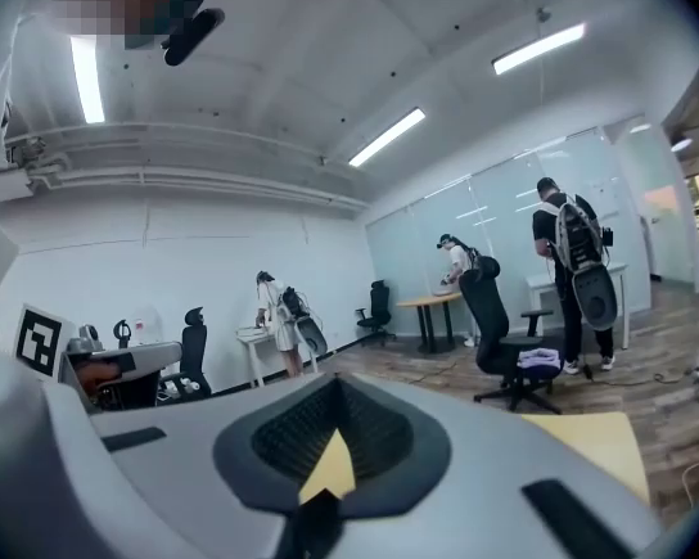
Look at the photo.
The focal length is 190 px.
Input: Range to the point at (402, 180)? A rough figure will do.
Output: 315 centimeters
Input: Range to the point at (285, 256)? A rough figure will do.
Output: 287 centimeters
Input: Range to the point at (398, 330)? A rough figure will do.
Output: 351 centimeters
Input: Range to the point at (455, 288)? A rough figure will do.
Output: 265 centimeters
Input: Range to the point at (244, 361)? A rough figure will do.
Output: 223 centimeters
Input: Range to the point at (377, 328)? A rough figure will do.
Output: 363 centimeters
